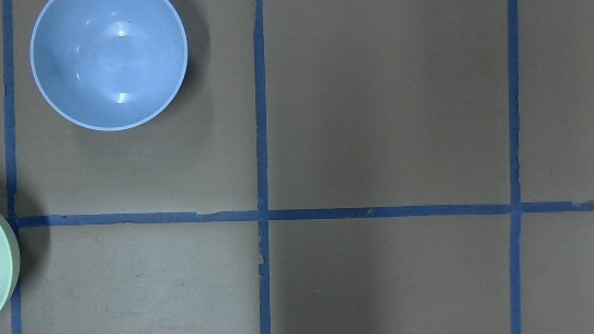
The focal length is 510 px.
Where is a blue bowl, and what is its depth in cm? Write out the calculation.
Pixel: (107, 49)
Edge pixels: (30, 52), (186, 52)
Size in pixels = 186 - 30 = 156 px
Real size ≈ 13.5 cm
Depth = focal length · real size / size in pixels = 510 · 13.5 / 156 = 44.1 cm
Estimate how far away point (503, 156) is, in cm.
48.5
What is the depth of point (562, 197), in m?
0.485
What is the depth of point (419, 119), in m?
0.486
